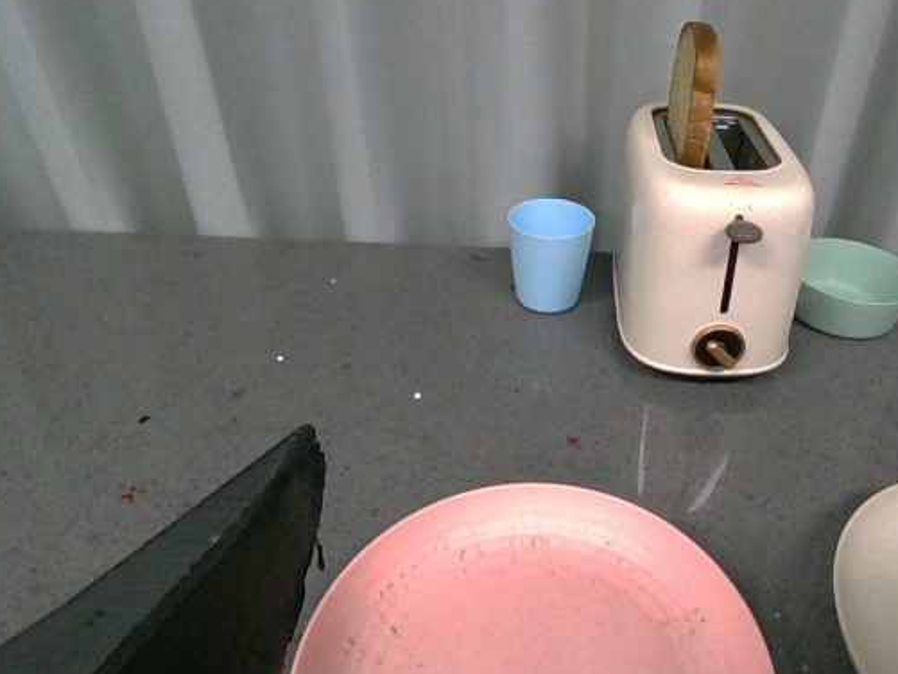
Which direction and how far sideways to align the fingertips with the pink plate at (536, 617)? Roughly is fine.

Left: 17 mm

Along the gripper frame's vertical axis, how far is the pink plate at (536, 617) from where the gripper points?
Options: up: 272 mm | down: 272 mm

down: 272 mm

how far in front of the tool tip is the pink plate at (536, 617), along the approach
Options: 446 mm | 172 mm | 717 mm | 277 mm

172 mm

